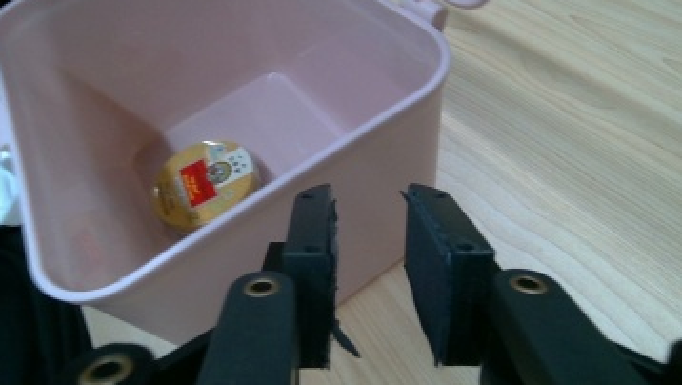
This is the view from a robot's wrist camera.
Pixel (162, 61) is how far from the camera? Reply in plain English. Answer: Measured from the camera, pixel (162, 61) is 11.6 inches away.
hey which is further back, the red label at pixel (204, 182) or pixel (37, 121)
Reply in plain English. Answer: Measured from the camera, the farther of the red label at pixel (204, 182) and pixel (37, 121) is the red label at pixel (204, 182).
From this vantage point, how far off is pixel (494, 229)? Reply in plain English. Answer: Looking through the camera, pixel (494, 229) is about 9.6 inches away.
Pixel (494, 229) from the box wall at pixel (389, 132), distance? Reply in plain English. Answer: The direct distance between pixel (494, 229) and the box wall at pixel (389, 132) works out to 5.1 inches.
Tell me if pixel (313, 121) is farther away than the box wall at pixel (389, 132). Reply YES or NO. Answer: YES
